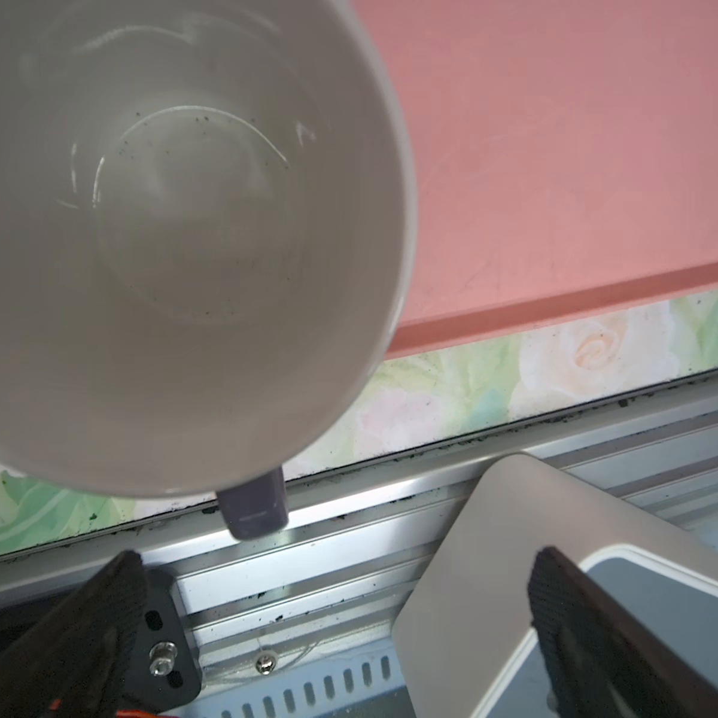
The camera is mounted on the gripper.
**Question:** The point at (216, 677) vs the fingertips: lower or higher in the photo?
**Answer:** lower

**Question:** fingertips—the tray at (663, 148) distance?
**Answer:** 20cm

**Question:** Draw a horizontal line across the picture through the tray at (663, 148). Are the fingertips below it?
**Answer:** yes

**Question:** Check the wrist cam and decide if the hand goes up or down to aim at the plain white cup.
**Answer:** up

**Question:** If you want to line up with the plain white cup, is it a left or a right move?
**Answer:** left

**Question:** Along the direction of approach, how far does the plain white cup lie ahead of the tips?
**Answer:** 7cm

